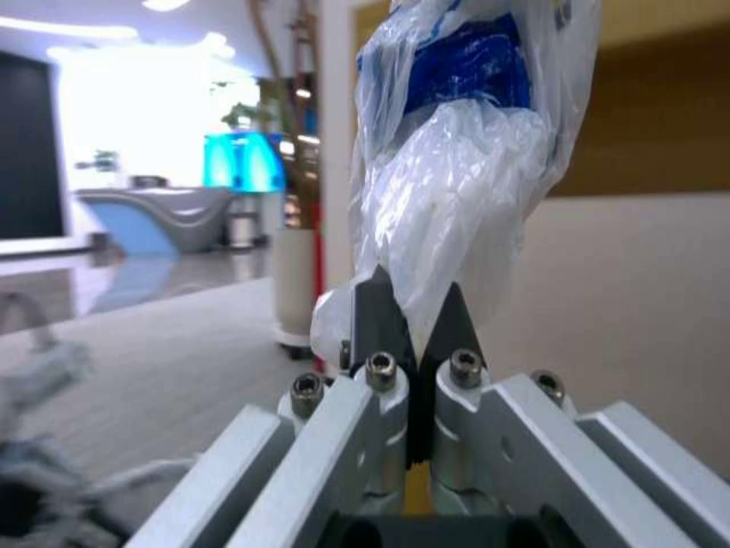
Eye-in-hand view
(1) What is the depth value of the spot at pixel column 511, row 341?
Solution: I'd estimate 109.6 cm.
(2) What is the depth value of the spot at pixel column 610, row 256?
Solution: I'd estimate 94.6 cm.
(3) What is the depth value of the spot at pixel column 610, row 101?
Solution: I'd estimate 67.8 cm.
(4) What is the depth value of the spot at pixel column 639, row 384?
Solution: I'd estimate 94.1 cm.
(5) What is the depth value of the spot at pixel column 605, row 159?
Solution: I'd estimate 69.6 cm.
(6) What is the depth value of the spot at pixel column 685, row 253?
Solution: I'd estimate 87.0 cm.
